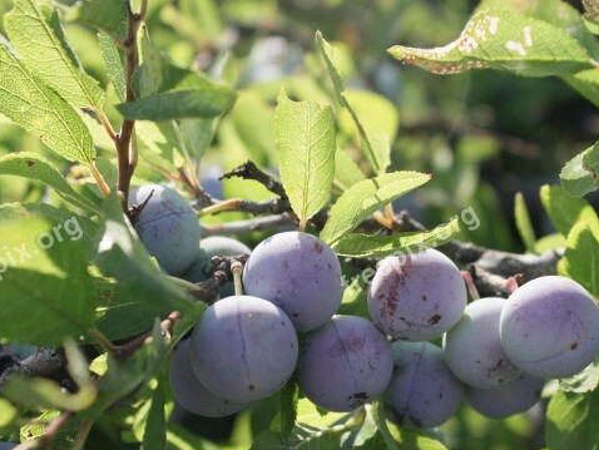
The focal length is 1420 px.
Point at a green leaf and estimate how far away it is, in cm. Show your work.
Pixel: (501, 47)
Endpoints: (389, 49), (582, 47)
Size in pixels = √((582 − 389)² + (49 − 47)²) = 193 px
True size ≈ 2.9 cm
Depth = focal length × true size ÷ size in pixels = 1420 × 2.9 ÷ 193 = 21.3 cm
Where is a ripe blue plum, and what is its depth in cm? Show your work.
Pixel: (243, 349)
Endpoints: (192, 365), (296, 332)
Size in pixels = √((296 − 192)² + (365 − 332)²) = 109 px
True size ≈ 1.5 cm
Depth = focal length × true size ÷ size in pixels = 1420 × 1.5 ÷ 109 = 19.5 cm
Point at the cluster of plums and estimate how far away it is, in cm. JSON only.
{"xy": [384, 341], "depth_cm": 20.5}
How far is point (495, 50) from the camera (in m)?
0.212
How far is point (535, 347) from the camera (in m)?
0.201
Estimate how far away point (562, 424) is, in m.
0.220
